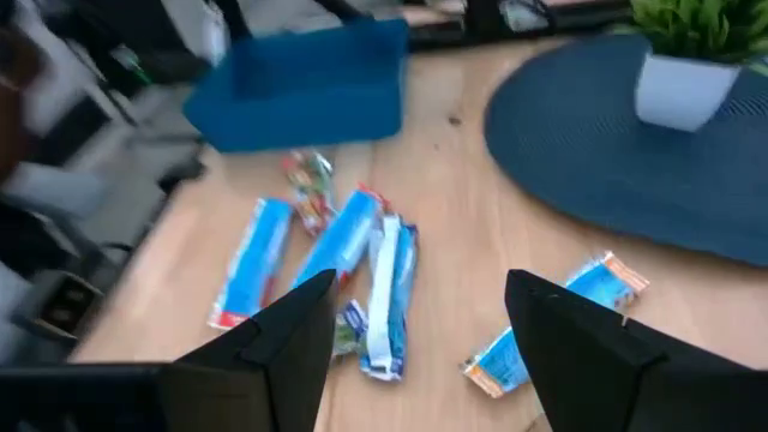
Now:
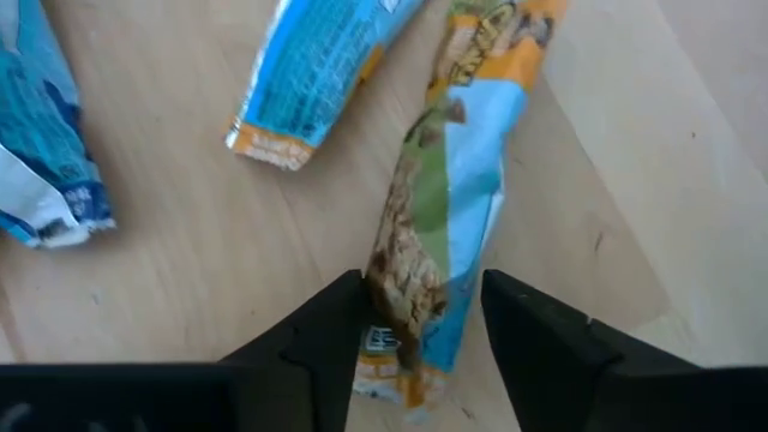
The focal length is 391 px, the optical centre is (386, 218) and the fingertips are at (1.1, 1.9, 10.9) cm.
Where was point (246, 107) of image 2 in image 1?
[480, 358]
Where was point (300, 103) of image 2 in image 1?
[506, 369]
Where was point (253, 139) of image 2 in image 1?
[477, 374]
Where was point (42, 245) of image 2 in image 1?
[369, 373]
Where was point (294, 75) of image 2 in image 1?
[507, 356]
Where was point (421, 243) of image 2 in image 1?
out of view
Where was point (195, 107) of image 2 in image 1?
[451, 342]
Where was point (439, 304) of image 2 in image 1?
out of view
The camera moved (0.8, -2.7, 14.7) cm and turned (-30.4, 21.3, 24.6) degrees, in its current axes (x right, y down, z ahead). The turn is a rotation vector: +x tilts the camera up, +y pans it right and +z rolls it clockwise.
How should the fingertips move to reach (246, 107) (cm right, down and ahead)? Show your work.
In image 1: (480, 358)
Lens distortion: small
Corrected for the turn = (480, 358) rotated by (30.4, -21.3, -24.6) degrees = (336, 129)
Parallax in x = 336 - 246 = 90 px
Pixels from centre = 336 - 386 = -50 px
Depth = (focal length * move right - pixels from centre * move ahead) / parallax = (391 * 0.8 - (-50) * 14.7) / 90 = (312.8 - (-735)) / 90 = 1047.8 / 90 = 11.6 cm
Right of the camera = (x - centre x) * depth / focal length = (246 - 386) * 11.6 / 391 = -4.2 cm
Down from the camera = (y - centre y) * depth / focal length = (107 - 218) * 11.6 / 391 = -3.3 cm
From the fingertips = (right, down, depth) - fingertips = (-4.2, -3.3, 11.6) - (1.1, 1.9, 10.9) = (-5.3, -5.2, 0.7) cm
Between the fingers? no
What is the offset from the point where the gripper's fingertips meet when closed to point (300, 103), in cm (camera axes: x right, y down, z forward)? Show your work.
In image 1: (506, 369)
Lens distortion: small
Corrected for the turn = (506, 369) rotated by (30.4, -21.3, -24.6) degrees = (361, 128)
Parallax in x = 361 - 300 = 61 px
Pixels from centre = 361 - 386 = -25 px
Depth = (focal length * move right - pixels from centre * move ahead) / parallax = (391 * 0.8 - (-25) * 14.7) / 61 = (312.8 - (-367.5)) / 61 = 680.3 / 61 = 11.2 cm
Right of the camera = (x - centre x) * depth / focal length = (300 - 386) * 11.2 / 391 = -2.5 cm
Down from the camera = (y - centre y) * depth / focal length = (103 - 218) * 11.2 / 391 = -3.3 cm
From the fingertips = (right, down, depth) - fingertips = (-2.5, -3.3, 11.2) - (1.1, 1.9, 10.9) = (-3.6, -5.2, 0.3) cm
Between the fingers? no
